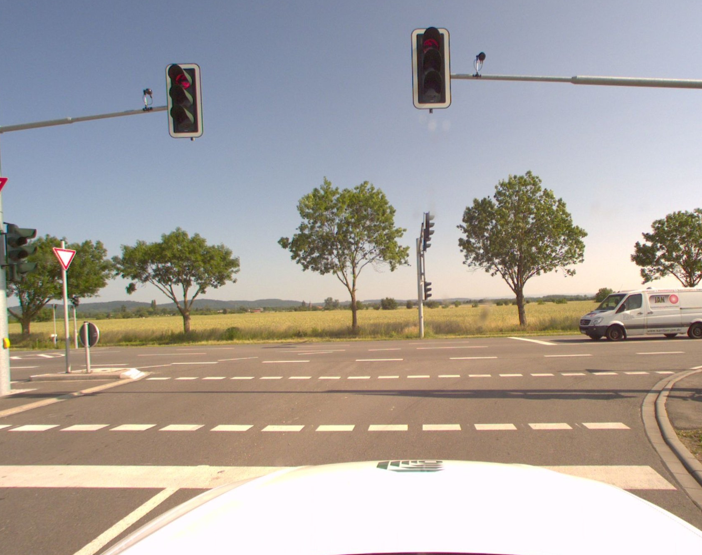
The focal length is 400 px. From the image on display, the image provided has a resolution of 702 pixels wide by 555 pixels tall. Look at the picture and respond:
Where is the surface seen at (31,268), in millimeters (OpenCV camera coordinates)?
(-6506, -150, 9366)

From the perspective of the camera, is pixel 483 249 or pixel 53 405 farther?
pixel 483 249

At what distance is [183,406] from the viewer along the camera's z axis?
6874 millimetres

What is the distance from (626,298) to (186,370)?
680 inches

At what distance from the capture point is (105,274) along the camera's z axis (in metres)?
42.4

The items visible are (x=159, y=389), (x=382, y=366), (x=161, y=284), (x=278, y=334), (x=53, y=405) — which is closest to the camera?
(x=53, y=405)

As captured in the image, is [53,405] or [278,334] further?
[278,334]

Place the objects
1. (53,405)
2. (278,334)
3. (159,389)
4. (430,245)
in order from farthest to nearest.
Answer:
(278,334) → (430,245) → (159,389) → (53,405)

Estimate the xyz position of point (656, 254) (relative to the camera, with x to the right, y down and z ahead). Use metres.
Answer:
(25.74, -2.03, 31.06)

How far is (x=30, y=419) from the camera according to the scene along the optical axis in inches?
256

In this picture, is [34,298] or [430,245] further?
[34,298]

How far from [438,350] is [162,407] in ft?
33.7

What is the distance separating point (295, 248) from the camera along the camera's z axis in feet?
103

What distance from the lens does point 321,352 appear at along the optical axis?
639 inches

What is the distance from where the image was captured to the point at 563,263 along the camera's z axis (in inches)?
1107

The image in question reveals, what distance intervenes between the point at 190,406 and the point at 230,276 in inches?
1288

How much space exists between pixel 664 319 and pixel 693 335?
4.82 ft

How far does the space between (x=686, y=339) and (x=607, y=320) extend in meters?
3.30

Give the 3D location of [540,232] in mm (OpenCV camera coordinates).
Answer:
(14642, -3435, 29711)

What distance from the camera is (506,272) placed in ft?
107

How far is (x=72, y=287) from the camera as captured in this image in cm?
3833

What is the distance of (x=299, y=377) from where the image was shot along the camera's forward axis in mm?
9552

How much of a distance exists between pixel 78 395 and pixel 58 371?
530 centimetres
